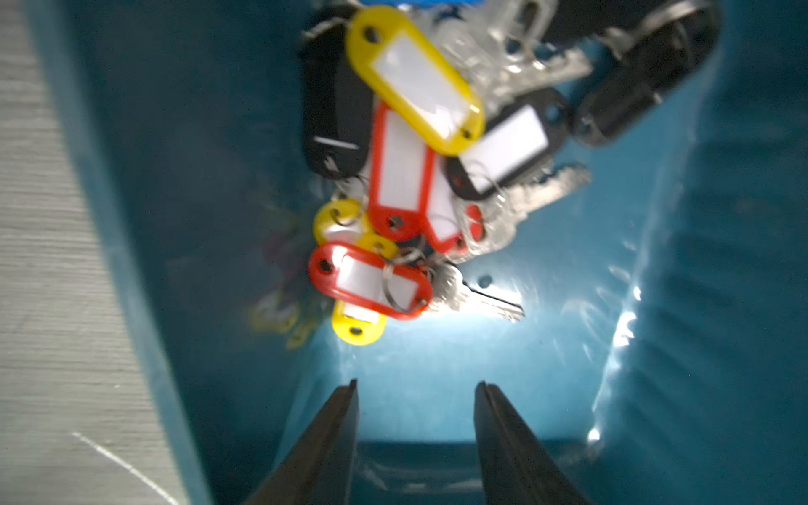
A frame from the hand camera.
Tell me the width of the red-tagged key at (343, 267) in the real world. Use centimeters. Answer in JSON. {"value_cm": 2.0}
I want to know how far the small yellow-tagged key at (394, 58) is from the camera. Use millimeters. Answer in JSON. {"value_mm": 81}
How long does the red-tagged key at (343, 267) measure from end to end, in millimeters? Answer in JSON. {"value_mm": 48}
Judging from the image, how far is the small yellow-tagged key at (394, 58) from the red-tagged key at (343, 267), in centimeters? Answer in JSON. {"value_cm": 6.6}
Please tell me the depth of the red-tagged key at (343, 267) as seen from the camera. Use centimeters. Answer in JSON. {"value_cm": 10.5}
